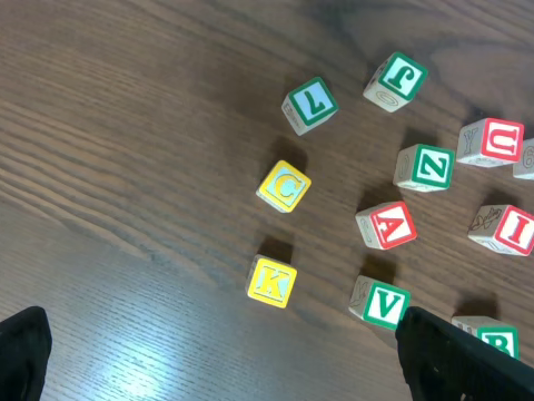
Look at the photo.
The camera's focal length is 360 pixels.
**Question:** gripper to the wooden block @ <310, 106>: go left or go right? Tell me briefly.
**Answer:** From what I can see, right.

**Question:** What lateral offset separates the wooden cube @ <505, 228> from the gripper's fingertips? Tell me briefly.
**Answer:** 21.5 cm right or so.

**Question:** Up or down, and how much, to bring the fingers in line with the wooden block @ <310, 106> in the wrist camera picture? Tell me briefly.
**Answer:** Approximately 1.6 cm up.

**Question:** depth from camera for the wooden block @ <310, 106>
Tell me briefly.
**Answer:** Looks like 27.4 cm.

